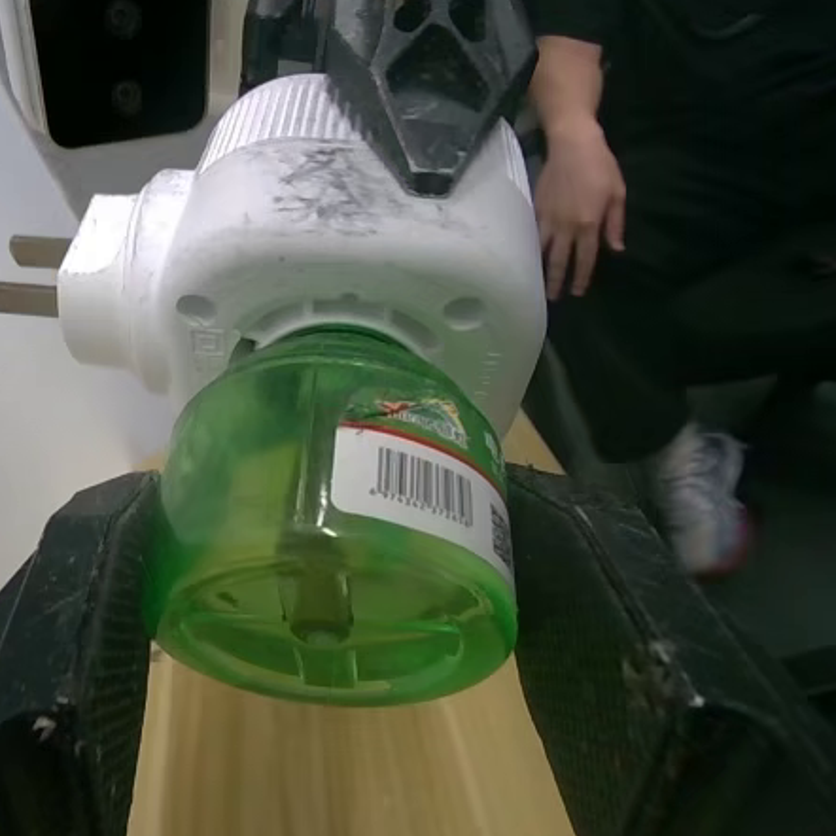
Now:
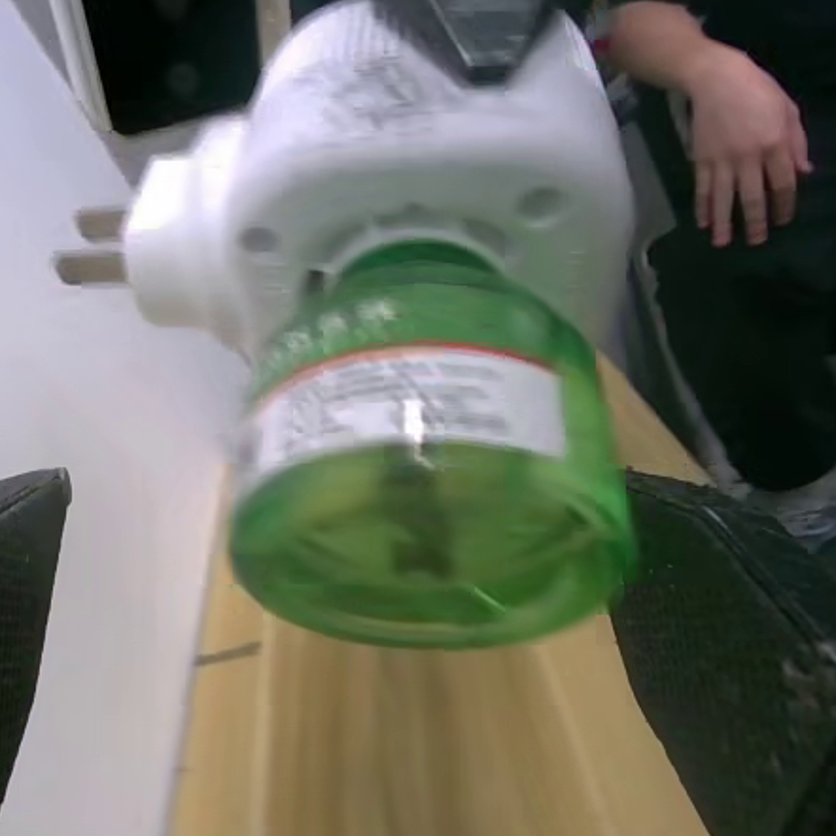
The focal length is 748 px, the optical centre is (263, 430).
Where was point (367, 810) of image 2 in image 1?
[257, 819]
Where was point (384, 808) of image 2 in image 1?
[274, 818]
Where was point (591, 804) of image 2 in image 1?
[467, 817]
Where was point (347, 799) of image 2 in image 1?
[237, 808]
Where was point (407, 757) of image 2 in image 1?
[298, 768]
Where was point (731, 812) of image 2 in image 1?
on the gripper
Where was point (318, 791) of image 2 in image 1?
[209, 800]
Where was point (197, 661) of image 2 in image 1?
hidden
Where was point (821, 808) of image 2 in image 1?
on the gripper
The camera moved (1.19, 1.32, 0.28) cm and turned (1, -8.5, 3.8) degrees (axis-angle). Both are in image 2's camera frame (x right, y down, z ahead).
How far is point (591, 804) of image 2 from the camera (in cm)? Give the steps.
Same point in image 1: (467, 817)
Lens distortion: small
With the camera's turn undone = (467, 817) rotated by (-1, 8.5, -3.8) degrees = (623, 837)
Shift in y = 837 − 804 = 33 px
Pixels from centre = 837 − 430 = 407 px
Depth = (focal length × move down − pixels from centre × move ahead) ÷ shift = (748 × 1.32 − 407 × 0.28) ÷ 33 = (987.36 − 113.96) ÷ 33 = 873.4 ÷ 33 = 26.5 cm
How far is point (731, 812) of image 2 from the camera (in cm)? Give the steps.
Same point in image 1: it moves with the camera, so can't triangulate
Depth ≈ 7.0 cm
